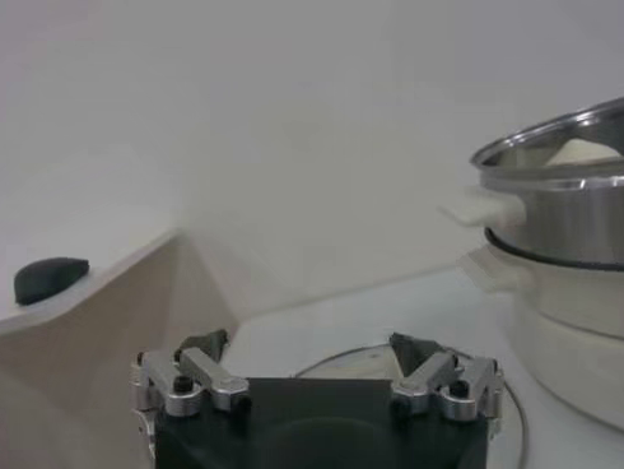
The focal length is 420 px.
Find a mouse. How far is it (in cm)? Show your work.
Location: (50, 277)
Endpoints: (14, 291), (88, 261)
Apparent span = √((88 − 14)² + (291 − 261)²) = 80 px
Actual span ≈ 9.6 cm
Depth = focal length × actual span ÷ apparent span = 420 × 9.6 ÷ 80 = 50.4 cm
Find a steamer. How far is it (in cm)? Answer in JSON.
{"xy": [610, 217], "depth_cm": 27.2}
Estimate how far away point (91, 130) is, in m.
0.738
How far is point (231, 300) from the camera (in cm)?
79.4
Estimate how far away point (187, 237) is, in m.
0.770
